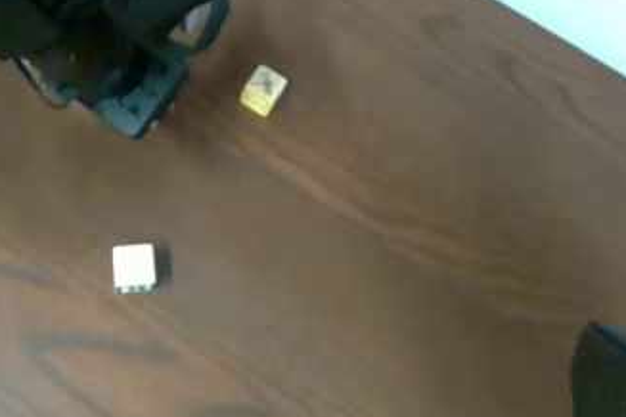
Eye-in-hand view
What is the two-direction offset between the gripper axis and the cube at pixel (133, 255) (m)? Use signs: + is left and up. [+0.101, -0.205]
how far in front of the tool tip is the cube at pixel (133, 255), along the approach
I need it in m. 0.329
